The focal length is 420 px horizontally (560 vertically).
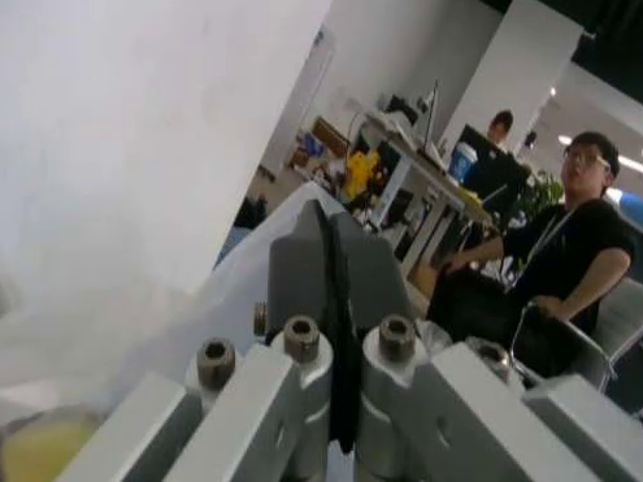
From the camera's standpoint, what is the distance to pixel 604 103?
204.40 inches

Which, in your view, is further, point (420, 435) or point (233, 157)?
point (233, 157)

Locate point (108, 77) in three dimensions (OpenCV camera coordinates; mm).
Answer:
(-213, -123, 398)

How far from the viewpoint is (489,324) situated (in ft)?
6.012

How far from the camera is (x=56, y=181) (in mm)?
401

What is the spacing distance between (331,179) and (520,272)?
101.33 inches

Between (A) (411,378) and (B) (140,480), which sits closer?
(B) (140,480)

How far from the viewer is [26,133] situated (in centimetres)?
35.3

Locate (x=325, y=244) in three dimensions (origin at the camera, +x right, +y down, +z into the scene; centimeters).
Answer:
(0.1, 0.1, 12.3)

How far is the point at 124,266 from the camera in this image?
1.811ft

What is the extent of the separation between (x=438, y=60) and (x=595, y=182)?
12.916ft

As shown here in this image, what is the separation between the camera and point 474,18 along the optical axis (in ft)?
17.490

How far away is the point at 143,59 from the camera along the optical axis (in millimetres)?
425

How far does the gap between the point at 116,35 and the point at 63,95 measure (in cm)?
6.6

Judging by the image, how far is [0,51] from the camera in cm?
30.4

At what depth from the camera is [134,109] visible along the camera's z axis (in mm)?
447

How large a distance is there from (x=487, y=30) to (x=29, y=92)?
227.12 inches

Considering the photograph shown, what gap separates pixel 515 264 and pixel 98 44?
6.530 ft

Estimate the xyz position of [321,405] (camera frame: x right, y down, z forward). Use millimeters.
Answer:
(0, 26, 90)

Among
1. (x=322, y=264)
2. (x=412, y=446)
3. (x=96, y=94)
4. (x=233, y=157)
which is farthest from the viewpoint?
(x=233, y=157)

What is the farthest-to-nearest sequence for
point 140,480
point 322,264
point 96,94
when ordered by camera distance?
point 96,94
point 322,264
point 140,480

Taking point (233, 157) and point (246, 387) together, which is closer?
point (246, 387)

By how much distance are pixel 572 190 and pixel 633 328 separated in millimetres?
467
